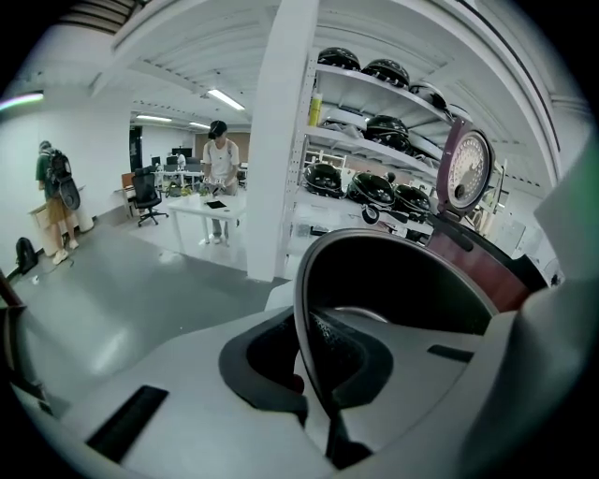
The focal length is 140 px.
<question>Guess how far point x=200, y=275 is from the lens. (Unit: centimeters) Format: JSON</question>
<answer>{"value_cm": 105.7}</answer>
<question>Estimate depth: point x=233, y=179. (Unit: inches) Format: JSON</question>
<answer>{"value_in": 61.0}</answer>
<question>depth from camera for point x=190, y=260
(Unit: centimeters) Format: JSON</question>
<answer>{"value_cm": 116.3}</answer>
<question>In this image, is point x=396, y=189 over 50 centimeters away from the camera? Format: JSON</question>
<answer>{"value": true}</answer>
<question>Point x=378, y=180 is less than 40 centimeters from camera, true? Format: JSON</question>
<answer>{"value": false}</answer>
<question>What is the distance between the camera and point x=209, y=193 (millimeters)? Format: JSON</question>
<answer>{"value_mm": 1350}</answer>
